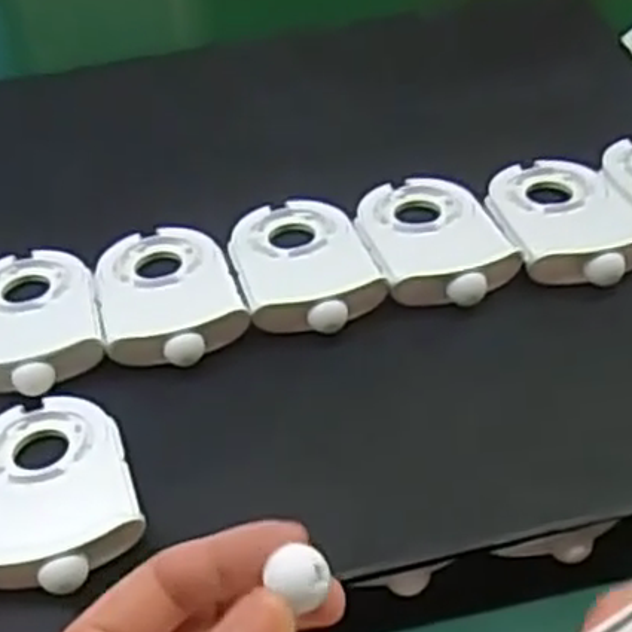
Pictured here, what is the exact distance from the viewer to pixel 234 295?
16.62 inches

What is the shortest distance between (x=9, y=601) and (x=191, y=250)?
0.18 meters

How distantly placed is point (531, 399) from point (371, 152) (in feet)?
0.62

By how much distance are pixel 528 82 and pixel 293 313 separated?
0.23 metres

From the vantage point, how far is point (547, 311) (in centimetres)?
42.0

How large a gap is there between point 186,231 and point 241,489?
148 mm

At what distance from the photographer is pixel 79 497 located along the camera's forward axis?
34.6 centimetres

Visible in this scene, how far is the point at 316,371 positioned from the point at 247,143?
7.01 inches

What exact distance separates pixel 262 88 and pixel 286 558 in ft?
1.18

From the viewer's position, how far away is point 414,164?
1.705 feet

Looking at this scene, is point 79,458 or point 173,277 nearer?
point 79,458

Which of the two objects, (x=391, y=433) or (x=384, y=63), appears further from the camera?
(x=384, y=63)

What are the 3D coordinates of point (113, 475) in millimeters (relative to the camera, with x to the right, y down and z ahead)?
(-74, 58, 355)

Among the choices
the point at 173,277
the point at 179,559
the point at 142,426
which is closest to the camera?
the point at 179,559

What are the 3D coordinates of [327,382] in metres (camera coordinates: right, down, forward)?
(0.005, 0.027, 0.398)

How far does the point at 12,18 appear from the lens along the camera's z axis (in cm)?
194.0

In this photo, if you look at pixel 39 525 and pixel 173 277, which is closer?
pixel 39 525

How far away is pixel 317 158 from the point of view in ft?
1.71

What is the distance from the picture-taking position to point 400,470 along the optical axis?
36.5cm

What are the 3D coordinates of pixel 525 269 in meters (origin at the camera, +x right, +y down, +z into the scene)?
(0.089, -0.020, 0.423)

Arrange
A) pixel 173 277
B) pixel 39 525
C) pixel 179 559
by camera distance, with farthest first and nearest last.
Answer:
1. pixel 173 277
2. pixel 39 525
3. pixel 179 559

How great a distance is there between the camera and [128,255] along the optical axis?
1.466ft

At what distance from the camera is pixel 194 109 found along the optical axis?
544 millimetres
